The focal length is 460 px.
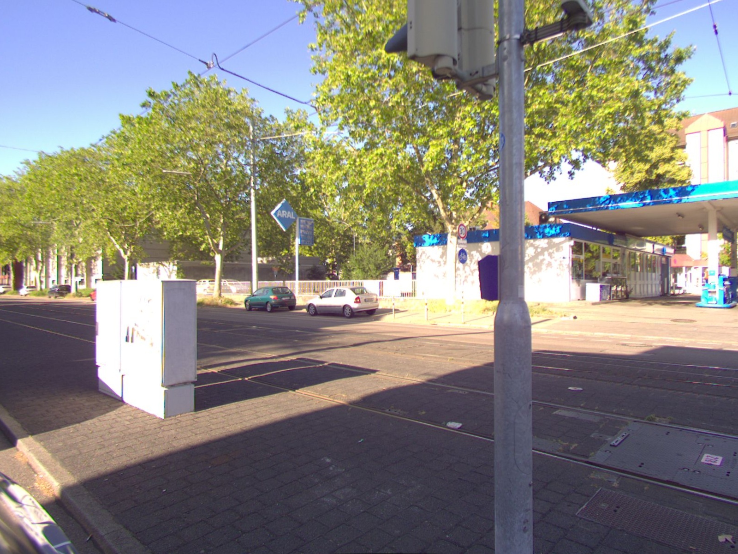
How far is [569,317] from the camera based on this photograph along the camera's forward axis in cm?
1713

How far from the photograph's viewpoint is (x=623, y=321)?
1642 cm

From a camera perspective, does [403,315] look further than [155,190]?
No

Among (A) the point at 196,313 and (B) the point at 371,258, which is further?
(B) the point at 371,258

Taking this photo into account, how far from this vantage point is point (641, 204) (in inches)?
782

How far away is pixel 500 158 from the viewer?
1.85 meters

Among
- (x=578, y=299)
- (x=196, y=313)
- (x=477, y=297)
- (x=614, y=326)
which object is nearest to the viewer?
(x=196, y=313)

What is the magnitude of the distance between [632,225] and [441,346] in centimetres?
2266

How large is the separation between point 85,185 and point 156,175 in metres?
14.2

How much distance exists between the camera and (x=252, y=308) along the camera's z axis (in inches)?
1078

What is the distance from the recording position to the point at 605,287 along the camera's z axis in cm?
2328

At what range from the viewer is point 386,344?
33.5ft

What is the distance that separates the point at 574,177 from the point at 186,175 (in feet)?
75.3

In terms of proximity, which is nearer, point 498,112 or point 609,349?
point 498,112

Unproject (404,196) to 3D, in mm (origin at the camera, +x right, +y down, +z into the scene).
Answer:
(1962, -4164, 24569)

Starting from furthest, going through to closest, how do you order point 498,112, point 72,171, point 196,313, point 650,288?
point 72,171 > point 650,288 > point 196,313 > point 498,112

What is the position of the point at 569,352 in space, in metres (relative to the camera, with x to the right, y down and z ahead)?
(3.94, 1.44, 8.87)

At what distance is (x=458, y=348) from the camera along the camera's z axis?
961 cm

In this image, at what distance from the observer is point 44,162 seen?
177ft

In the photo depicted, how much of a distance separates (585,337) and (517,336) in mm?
1977

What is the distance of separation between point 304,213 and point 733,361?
3065cm

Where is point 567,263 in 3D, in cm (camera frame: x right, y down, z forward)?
(985, -63, 2234)

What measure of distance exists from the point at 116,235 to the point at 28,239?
24846mm
